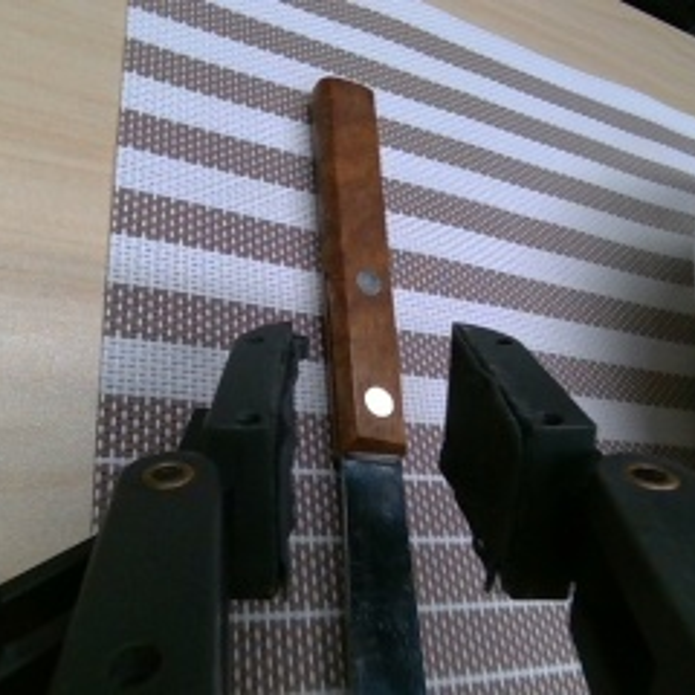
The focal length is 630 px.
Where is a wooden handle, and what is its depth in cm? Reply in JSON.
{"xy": [366, 369], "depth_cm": 12.1}
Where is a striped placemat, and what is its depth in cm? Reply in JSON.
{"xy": [548, 172], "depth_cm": 20.1}
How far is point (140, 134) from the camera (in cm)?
13.7
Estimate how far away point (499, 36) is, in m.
0.227
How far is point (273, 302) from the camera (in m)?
0.133
